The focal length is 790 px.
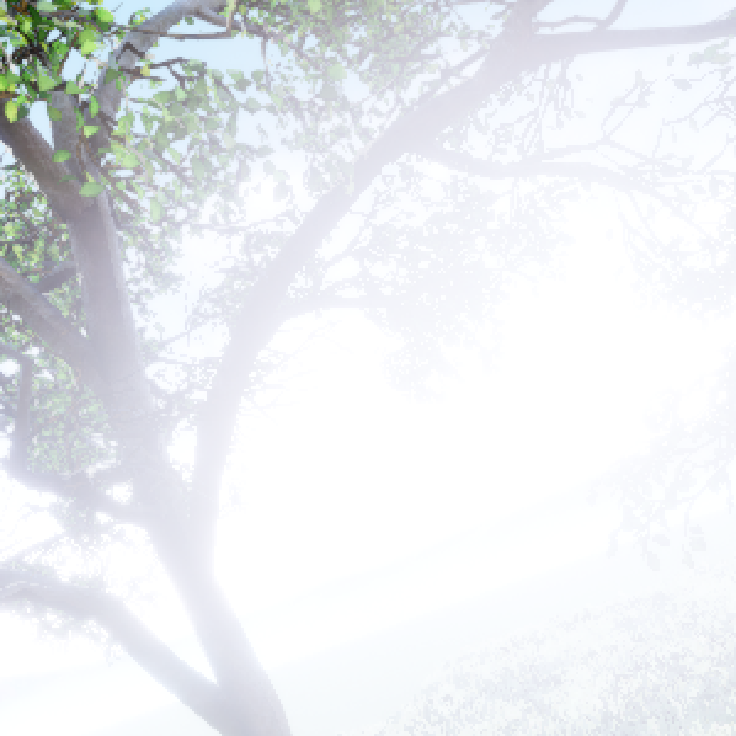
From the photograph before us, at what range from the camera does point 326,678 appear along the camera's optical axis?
186ft

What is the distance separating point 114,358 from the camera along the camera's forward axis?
830 centimetres

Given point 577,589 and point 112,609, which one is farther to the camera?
point 577,589

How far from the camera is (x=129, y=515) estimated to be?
7.78 metres

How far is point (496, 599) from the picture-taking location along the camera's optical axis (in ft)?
221

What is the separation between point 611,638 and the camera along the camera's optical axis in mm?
28363

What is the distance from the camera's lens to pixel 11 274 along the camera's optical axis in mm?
8191

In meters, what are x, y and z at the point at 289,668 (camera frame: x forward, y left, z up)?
(76.08, 6.78, -28.74)

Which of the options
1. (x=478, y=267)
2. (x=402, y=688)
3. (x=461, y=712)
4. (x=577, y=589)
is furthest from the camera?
(x=577, y=589)

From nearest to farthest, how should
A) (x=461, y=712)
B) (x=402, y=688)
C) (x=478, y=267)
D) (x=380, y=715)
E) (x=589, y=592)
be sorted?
(x=478, y=267) → (x=461, y=712) → (x=380, y=715) → (x=402, y=688) → (x=589, y=592)

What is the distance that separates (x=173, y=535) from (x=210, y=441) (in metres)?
1.48

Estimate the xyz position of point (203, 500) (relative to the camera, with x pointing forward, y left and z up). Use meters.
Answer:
(7.54, 1.41, -1.24)

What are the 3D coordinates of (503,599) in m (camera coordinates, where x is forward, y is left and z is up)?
(65.11, -11.85, -19.86)

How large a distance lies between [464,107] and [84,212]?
409cm

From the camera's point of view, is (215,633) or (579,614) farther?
(579,614)

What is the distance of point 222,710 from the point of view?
305 inches

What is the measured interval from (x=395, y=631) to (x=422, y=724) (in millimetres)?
47150

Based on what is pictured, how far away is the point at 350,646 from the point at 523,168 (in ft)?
246

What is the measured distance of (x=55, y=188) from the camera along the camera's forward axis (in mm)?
7856

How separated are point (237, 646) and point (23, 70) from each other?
5.24 m

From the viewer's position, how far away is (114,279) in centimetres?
822

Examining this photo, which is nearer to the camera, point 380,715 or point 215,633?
point 215,633

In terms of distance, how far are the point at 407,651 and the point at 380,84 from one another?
1959 inches
